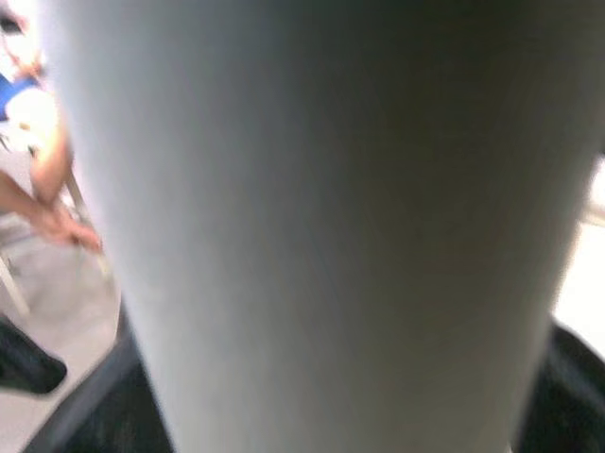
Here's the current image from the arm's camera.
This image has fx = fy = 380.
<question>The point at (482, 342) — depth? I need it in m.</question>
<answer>0.057 m.</answer>
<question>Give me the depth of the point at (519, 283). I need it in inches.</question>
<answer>2.2 in.</answer>
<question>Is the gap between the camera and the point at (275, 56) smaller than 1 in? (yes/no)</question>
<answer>No.</answer>
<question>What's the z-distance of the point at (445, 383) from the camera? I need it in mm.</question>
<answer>61 mm.</answer>
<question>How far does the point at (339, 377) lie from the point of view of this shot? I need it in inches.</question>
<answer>2.4 in.</answer>
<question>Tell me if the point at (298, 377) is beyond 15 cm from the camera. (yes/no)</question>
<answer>No.</answer>
